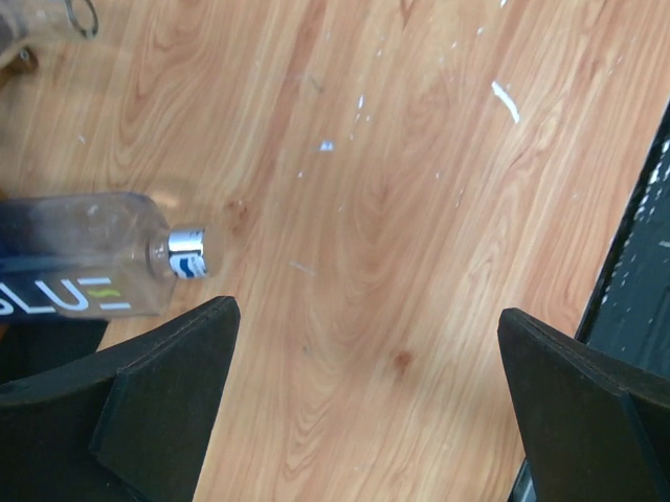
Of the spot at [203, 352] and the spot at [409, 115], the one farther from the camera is the spot at [409, 115].
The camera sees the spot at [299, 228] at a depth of 0.349 metres.
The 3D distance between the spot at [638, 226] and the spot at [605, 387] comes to 0.297 metres.
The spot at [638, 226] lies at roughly 0.316 metres from the camera.
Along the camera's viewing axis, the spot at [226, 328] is 0.142 metres out.
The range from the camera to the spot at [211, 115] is 0.352 metres.
